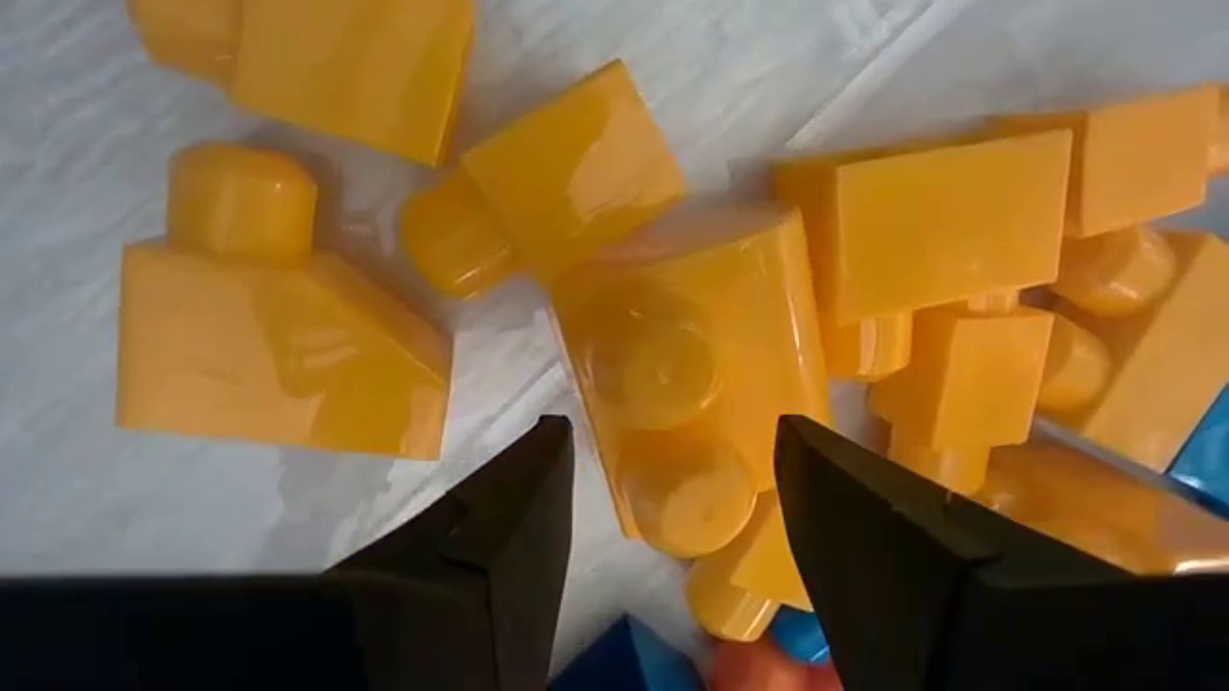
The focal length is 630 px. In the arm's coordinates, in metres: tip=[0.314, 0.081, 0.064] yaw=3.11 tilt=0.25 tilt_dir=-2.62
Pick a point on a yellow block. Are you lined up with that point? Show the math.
Yellow block: at (684, 365)
Where the gripper would land: (655, 433)
Offset right in the image ≈ 0.005 m
Offset up in the image ≈ 0.013 m
Image right, in the arm's axes = (cos(yaw), sin(yaw)) = (cos(3.11), sin(3.11)) = (-1.000, 0.032)
Image up, in the arm's axes = (-sin(yaw), cos(yaw)) = (-0.032, -1.000)
Move = offset right × image right + offset up × image up = 0.005 × (-1.000, 0.032) + 0.013 × (-0.032, -1.000) = (-0.005, -0.013) m
New position = tip + move = (0.314, 0.081) + (-0.005, -0.013) = (0.309, 0.068) m
Length of the move = √((-0.005)² + (-0.013)²) = 0.014 m
Lined up (within 0.02 m)? 0.014 < 0.02, so yes
